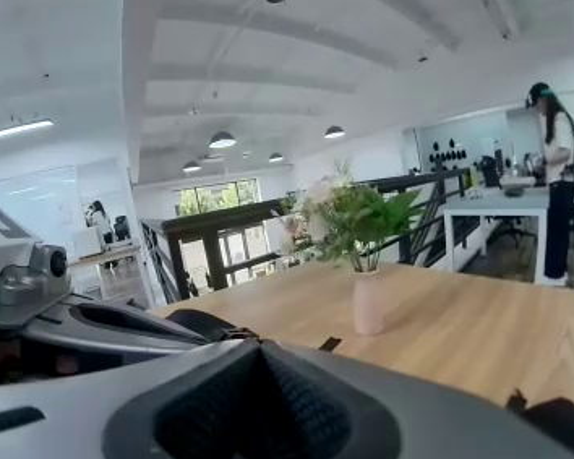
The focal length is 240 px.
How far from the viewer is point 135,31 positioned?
100.5 centimetres

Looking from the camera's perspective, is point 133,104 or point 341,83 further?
point 341,83

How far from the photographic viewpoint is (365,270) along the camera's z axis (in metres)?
0.439

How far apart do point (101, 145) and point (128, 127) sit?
2.165 m

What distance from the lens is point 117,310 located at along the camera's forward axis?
0.142 m

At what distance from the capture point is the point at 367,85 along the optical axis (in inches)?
216.15

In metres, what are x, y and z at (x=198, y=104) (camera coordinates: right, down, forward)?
(-1.769, -2.572, 4.469)

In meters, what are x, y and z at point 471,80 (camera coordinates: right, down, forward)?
(3.846, -2.987, 3.989)

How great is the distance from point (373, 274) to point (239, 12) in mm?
3858

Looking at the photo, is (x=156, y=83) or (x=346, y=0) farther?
(x=156, y=83)

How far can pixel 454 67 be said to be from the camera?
4.091 meters

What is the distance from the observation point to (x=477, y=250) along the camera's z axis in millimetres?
2473

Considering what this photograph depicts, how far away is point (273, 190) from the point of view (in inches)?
239.51

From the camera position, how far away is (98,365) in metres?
0.089

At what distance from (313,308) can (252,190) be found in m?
5.464

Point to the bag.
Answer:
(573, 433)

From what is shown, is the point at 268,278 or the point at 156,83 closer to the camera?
the point at 268,278

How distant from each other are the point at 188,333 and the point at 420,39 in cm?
567.8
